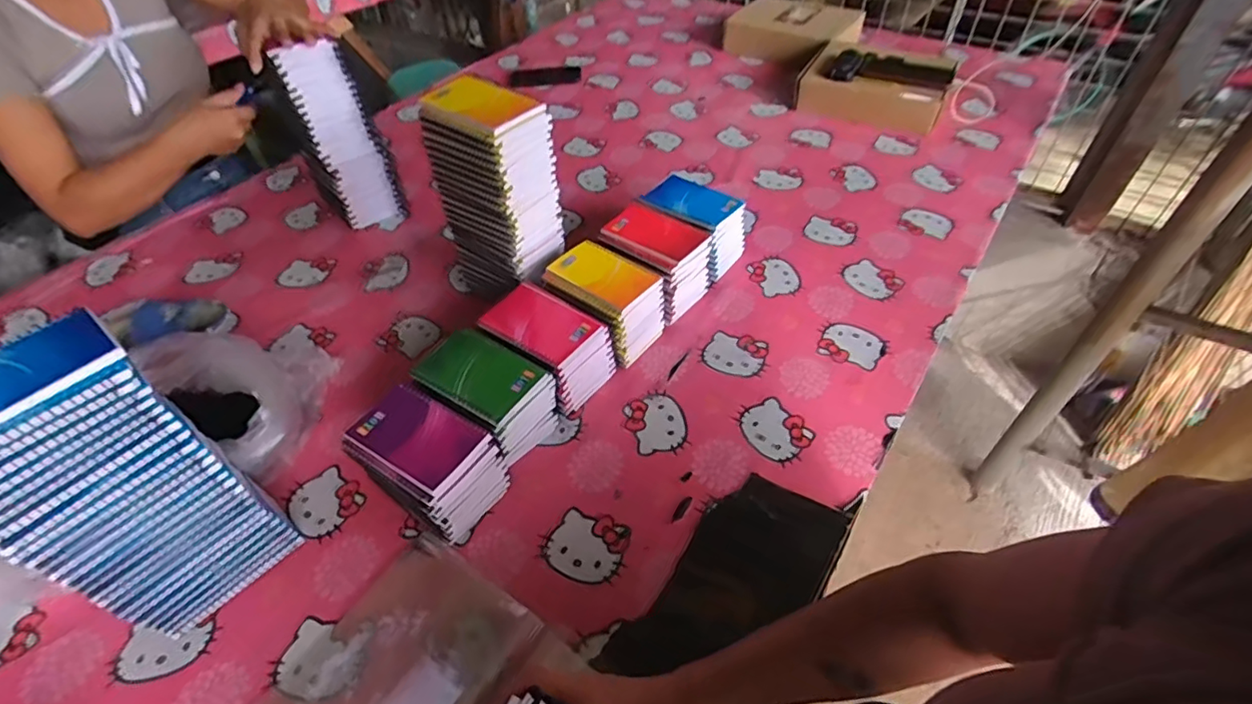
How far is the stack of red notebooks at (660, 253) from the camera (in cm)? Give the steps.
Endpoints: (628, 204), (703, 296)
True span ≈ 16.8 cm
Span in the image = √((703 - 628)² + (296 - 204)²) = 119 px
Focal length ≈ 580 px
Depth = focal length · true span / span in the image = 580 · 16.8 / 119 = 81.9 cm
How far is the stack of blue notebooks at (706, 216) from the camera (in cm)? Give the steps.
Endpoints: (668, 175), (741, 255)
True span ≈ 16.5 cm
Span in the image = √((741 - 668)² + (255 - 175)²) = 108 px
Depth = focal length · true span / span in the image = 580 · 16.5 / 108 = 88.6 cm
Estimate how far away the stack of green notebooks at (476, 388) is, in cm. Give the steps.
Endpoints: (442, 341), (548, 435)
True span ≈ 16.3 cm
Span in the image = √((548 - 442)² + (435 - 341)²) = 142 px
Depth = focal length · true span / span in the image = 580 · 16.3 / 142 = 66.6 cm
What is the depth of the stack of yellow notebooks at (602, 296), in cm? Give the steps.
Endpoints: (571, 248), (658, 339)
True span ≈ 16.7 cm
Span in the image = √((658 - 571)² + (339 - 248)²) = 126 px
Depth = focal length · true span / span in the image = 580 · 16.7 / 126 = 76.9 cm
